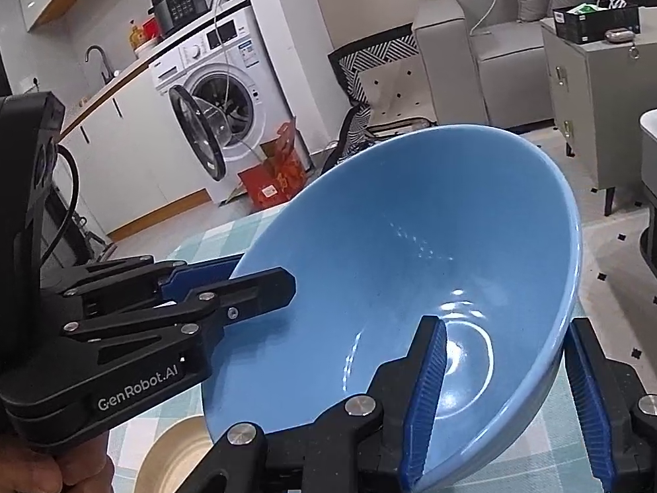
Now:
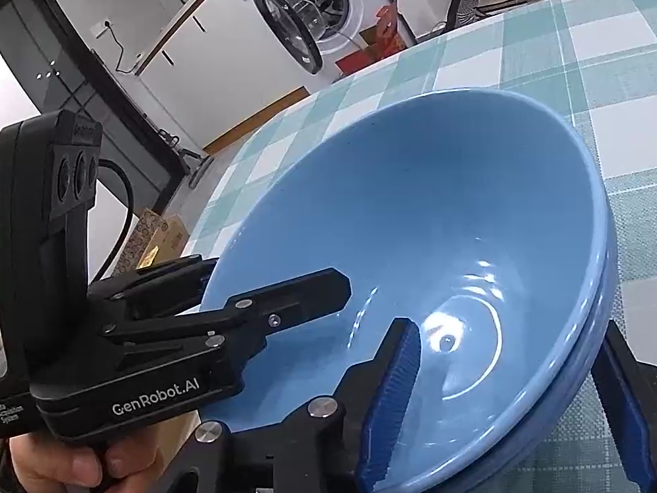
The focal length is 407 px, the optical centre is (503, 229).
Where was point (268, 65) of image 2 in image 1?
[173, 164]
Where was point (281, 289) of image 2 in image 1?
moved
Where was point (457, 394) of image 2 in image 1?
hidden
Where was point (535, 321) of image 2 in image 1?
hidden
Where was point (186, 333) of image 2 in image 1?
on the gripper
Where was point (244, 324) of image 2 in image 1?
moved
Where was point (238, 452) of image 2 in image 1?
on the gripper
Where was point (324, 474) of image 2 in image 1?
on the gripper
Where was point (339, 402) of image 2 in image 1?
on the gripper
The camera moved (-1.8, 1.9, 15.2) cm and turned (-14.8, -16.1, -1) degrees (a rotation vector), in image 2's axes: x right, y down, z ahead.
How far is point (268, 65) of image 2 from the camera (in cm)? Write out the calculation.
Same point in image 1: (173, 164)
Lens distortion: too large to triangulate
Depth ≈ 172.9 cm
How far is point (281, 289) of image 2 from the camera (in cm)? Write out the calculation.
Same point in image 1: it moved, so can't triangulate
Depth ≈ 14.3 cm
